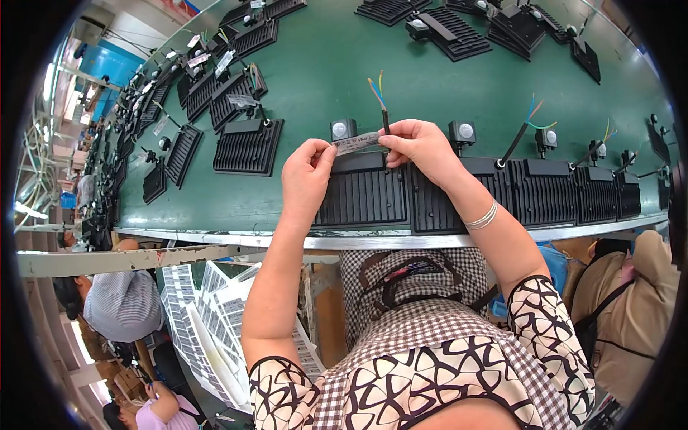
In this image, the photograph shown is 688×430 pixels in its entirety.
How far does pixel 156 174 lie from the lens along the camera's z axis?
0.527m

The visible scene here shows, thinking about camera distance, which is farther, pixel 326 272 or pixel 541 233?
pixel 326 272

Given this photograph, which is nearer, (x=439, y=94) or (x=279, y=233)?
(x=279, y=233)

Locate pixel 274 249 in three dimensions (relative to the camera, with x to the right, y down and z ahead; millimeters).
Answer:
(-104, 47, 284)

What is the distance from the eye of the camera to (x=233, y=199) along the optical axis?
0.447m

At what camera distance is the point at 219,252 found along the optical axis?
41.4cm

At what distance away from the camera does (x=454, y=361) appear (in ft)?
0.583

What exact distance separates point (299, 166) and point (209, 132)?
439mm

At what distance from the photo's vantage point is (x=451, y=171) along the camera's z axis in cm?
24.7

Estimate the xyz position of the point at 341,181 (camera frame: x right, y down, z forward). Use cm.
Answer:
(-1.7, -5.7, 37.0)

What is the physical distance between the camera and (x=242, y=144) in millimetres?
430

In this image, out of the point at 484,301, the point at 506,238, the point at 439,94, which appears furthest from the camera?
the point at 484,301

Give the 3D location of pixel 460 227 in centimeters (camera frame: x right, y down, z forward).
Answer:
(17.6, 2.1, 32.6)

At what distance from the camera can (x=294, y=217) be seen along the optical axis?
280mm

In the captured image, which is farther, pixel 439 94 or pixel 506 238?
pixel 439 94

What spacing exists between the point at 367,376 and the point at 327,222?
0.252 m

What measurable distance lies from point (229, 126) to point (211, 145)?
10.4 cm

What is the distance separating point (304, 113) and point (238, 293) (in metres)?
0.402

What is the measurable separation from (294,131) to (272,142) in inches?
2.00

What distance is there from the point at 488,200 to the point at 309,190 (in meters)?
0.235

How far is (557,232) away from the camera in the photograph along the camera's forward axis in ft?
0.919

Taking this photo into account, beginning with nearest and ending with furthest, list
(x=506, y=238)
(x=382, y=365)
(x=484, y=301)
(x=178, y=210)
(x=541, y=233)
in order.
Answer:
(x=382, y=365) < (x=506, y=238) < (x=541, y=233) < (x=484, y=301) < (x=178, y=210)

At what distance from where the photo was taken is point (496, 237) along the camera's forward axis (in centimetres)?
24.7
